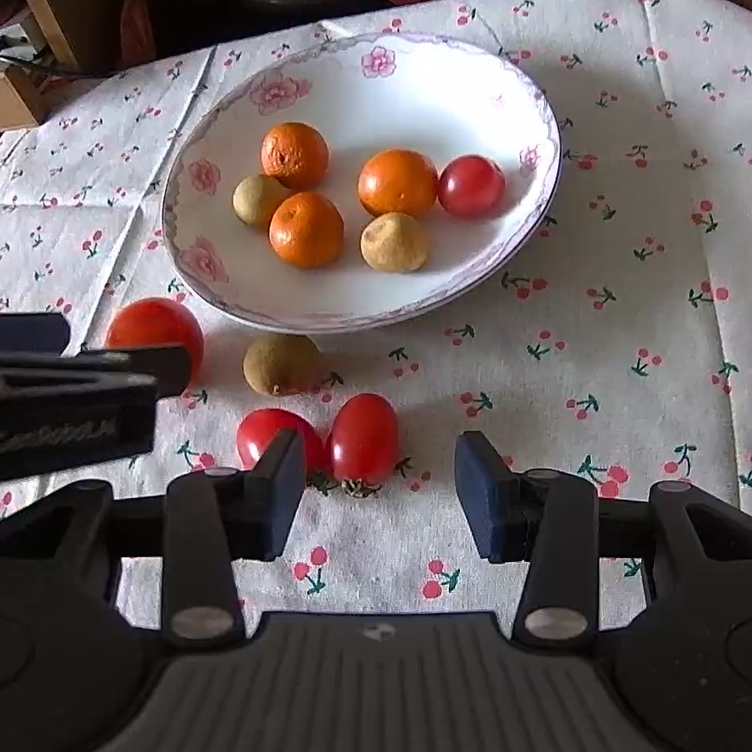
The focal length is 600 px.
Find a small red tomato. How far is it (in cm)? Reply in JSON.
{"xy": [470, 189], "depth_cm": 24.5}
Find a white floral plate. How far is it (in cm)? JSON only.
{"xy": [443, 99], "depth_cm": 29.9}
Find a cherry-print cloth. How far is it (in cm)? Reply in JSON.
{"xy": [707, 314], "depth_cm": 22.2}
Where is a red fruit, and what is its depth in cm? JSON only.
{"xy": [151, 321], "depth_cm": 23.3}
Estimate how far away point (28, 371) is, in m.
0.127
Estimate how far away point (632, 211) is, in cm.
25.7
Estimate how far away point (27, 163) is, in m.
0.375
